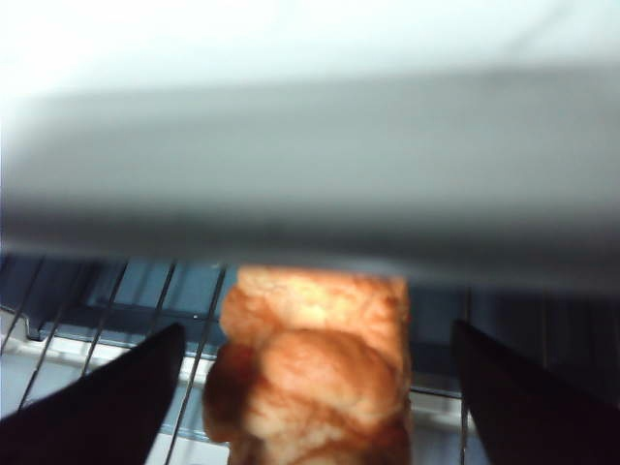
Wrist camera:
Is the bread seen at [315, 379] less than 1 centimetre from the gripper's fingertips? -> No.
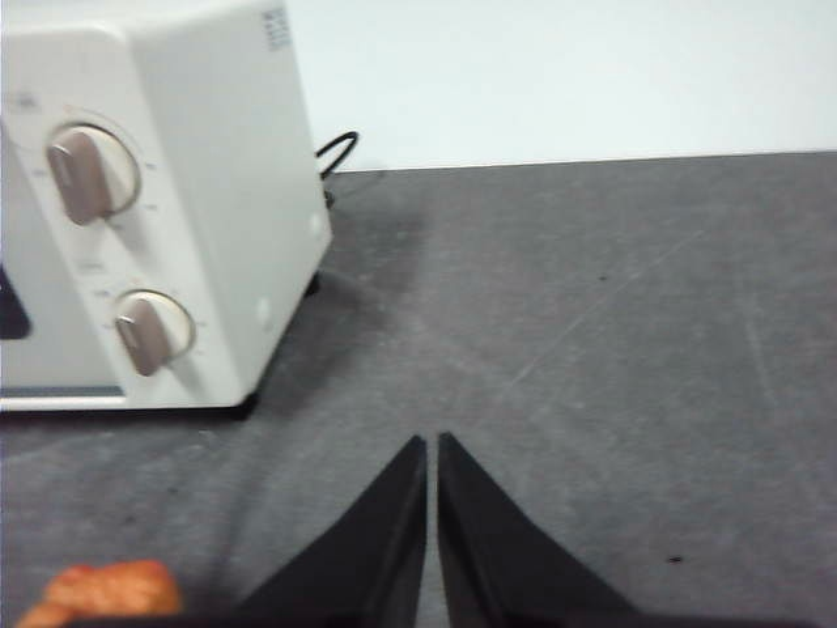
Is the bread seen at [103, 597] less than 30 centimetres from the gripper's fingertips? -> Yes.
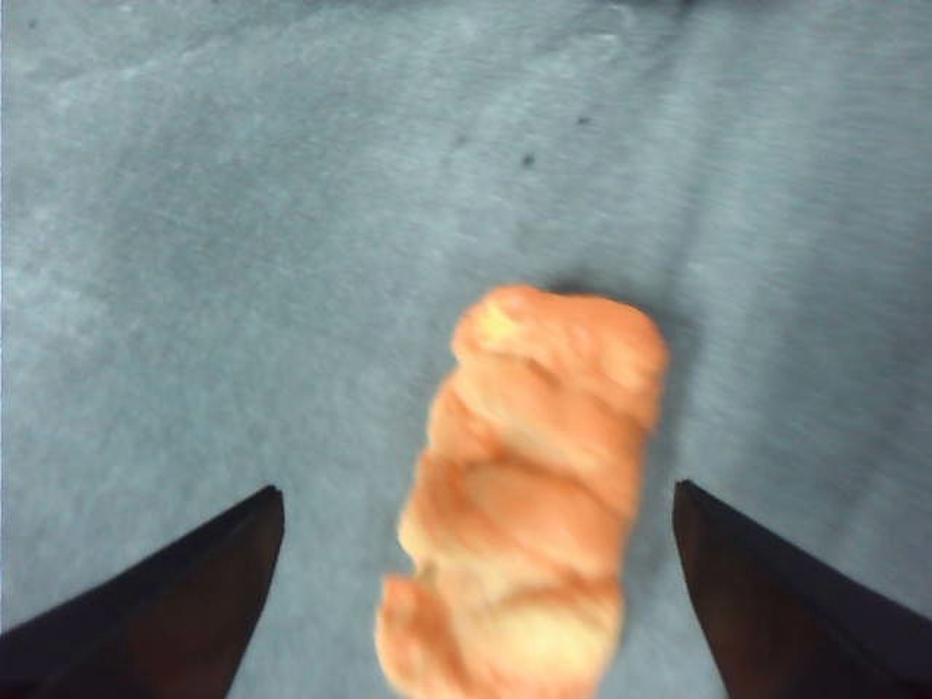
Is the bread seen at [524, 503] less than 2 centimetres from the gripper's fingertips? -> No.
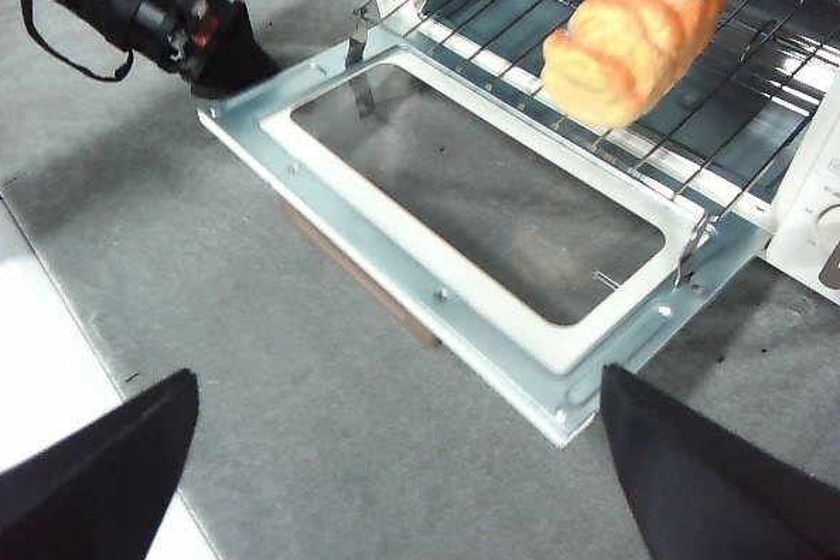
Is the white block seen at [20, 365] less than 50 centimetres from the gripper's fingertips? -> Yes.
